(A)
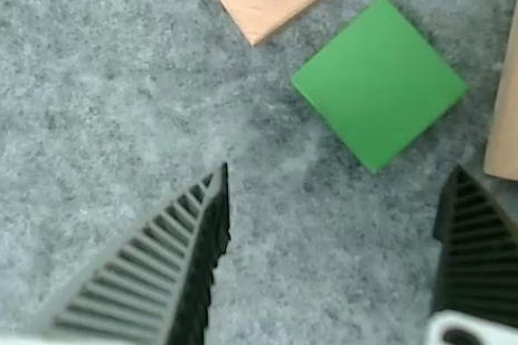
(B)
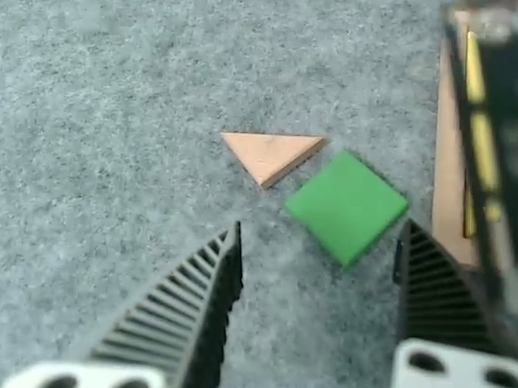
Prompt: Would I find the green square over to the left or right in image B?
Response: right

